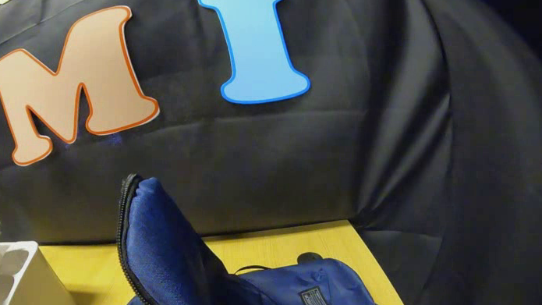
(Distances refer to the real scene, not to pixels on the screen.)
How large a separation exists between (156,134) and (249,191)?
224 millimetres

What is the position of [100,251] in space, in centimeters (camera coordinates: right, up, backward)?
(-43.7, -27.4, -48.4)

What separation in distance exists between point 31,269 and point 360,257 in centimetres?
61.4

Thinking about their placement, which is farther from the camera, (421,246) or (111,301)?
(421,246)

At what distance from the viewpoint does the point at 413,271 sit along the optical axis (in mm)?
493

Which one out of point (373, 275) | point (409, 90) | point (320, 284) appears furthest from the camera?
point (409, 90)

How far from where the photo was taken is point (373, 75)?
461 millimetres

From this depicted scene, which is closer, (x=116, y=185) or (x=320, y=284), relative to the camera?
(x=320, y=284)

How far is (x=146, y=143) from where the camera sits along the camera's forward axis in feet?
1.399

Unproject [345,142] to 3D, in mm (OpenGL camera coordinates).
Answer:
(154, 29, -500)

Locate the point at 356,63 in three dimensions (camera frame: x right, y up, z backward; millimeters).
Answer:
(175, 205, -449)

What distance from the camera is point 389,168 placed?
1.717 feet

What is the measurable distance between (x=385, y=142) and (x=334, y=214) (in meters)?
0.223

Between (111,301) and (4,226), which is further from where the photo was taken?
(4,226)

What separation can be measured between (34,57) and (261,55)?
44.5 centimetres

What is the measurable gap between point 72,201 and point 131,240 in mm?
525

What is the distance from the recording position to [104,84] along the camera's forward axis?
14.48 inches

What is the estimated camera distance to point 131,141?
1.370 feet

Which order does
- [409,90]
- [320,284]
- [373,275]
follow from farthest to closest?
[409,90], [373,275], [320,284]

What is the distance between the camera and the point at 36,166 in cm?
37.9

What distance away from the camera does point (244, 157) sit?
1.551ft

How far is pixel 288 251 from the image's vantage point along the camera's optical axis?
19.19 inches

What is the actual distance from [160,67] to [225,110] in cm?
14.6
